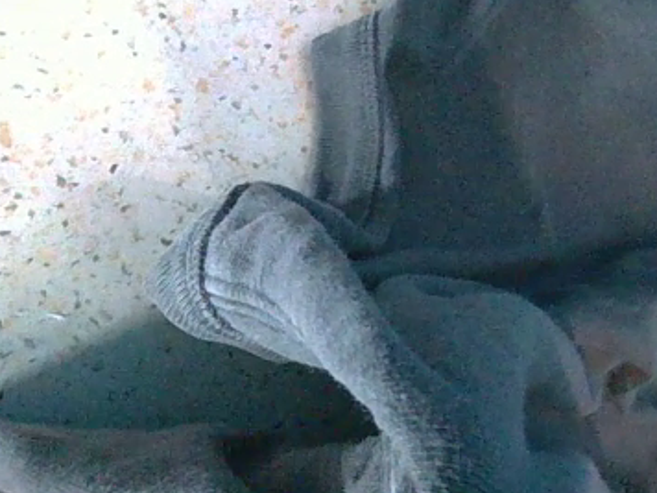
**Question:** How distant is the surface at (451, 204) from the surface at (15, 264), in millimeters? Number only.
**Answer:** 151

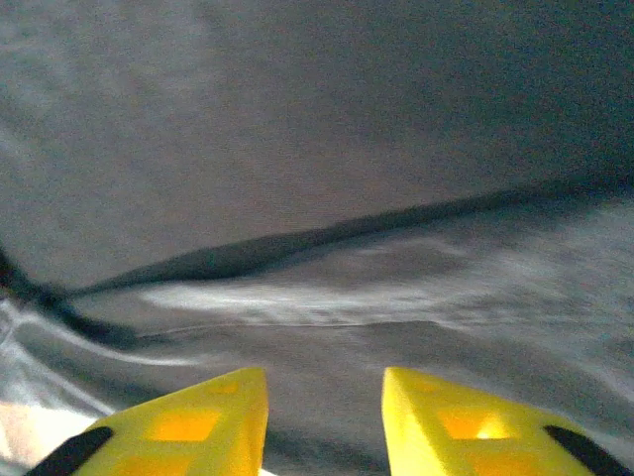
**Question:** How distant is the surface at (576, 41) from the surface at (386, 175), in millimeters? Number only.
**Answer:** 69

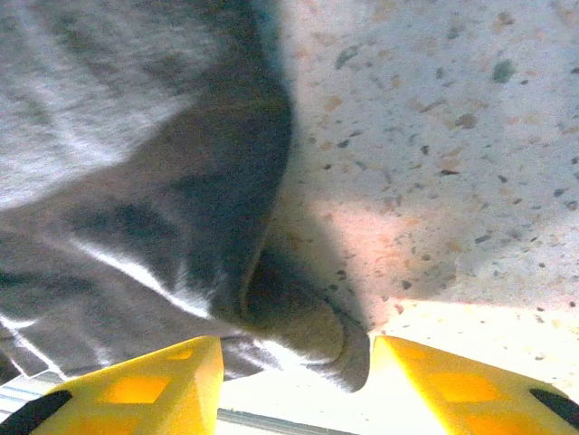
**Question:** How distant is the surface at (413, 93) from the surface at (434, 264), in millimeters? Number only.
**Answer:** 44

